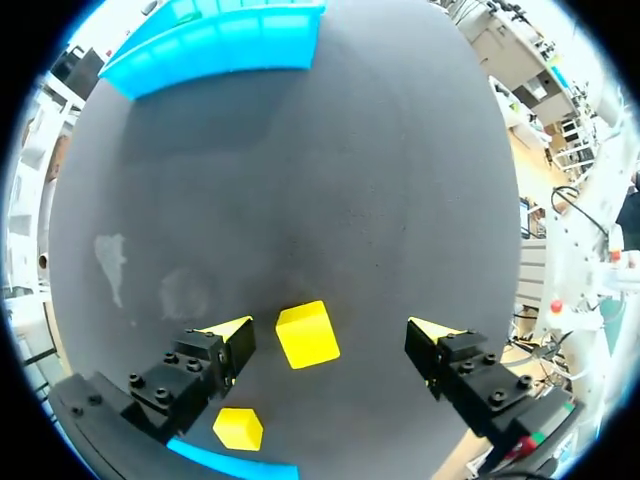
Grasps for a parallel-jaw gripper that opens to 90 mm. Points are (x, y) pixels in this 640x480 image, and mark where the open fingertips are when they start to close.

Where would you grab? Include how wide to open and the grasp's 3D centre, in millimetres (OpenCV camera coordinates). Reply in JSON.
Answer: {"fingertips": [[270, 337], [345, 317]], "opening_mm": 52, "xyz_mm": [-14, 55, 130]}

